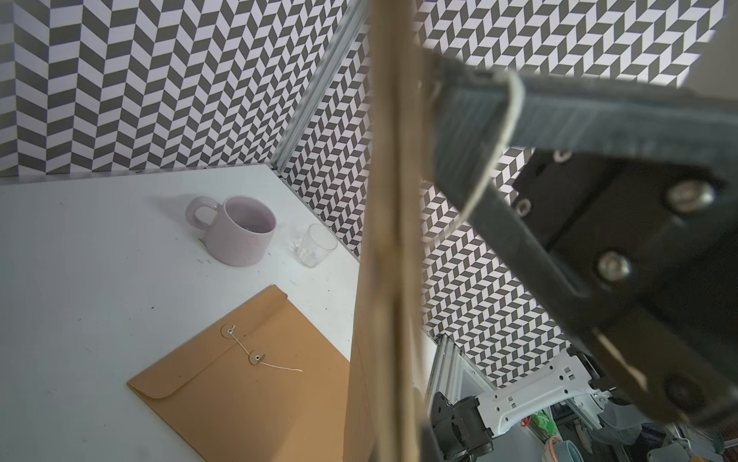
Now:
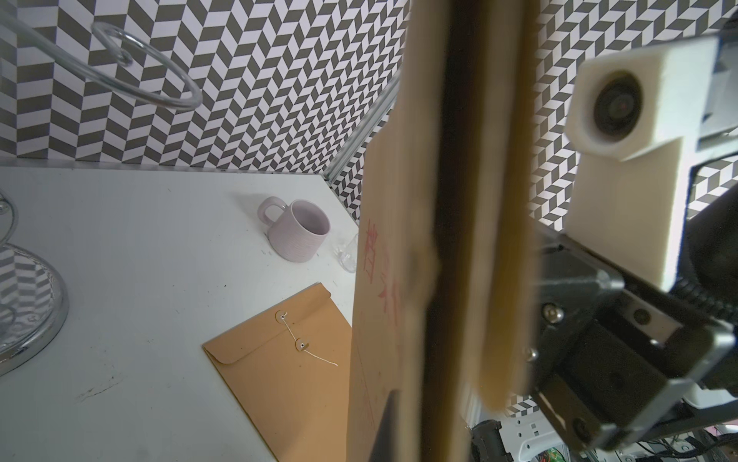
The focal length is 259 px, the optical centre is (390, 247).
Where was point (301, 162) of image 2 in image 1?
[239, 151]
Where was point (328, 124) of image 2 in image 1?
[263, 105]
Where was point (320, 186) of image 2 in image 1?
[266, 177]
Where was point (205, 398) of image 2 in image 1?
[136, 443]
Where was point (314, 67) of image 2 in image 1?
[228, 37]
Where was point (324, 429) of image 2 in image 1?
[290, 441]
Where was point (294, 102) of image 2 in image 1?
[213, 82]
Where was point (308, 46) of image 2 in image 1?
[213, 10]
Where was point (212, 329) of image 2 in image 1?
[140, 361]
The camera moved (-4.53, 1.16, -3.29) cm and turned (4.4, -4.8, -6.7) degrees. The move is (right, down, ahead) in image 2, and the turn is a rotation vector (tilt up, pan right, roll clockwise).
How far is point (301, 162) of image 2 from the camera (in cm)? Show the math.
Match in image 1: (239, 151)
Lens distortion: small
Corrected for the turn = (239, 151) rotated by (-4.4, 4.8, 6.7) degrees = (280, 162)
Shift in x = 280 − 301 = -21 px
Pixels from centre = 280 − 390 = -110 px
Depth = (focal length × move right − pixels from centre × move ahead) ÷ shift = (259 × (-4.53) − (-110) × (-3.29)) ÷ (-21) = (-1173.27 − 361.9) ÷ (-21) = -1535.17 ÷ (-21) = 73.1 cm
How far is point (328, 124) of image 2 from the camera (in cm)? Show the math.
Match in image 1: (263, 105)
Lens distortion: small, but non-square pixels can throw off triangulation
Estimated depth ≈ 67.9 cm
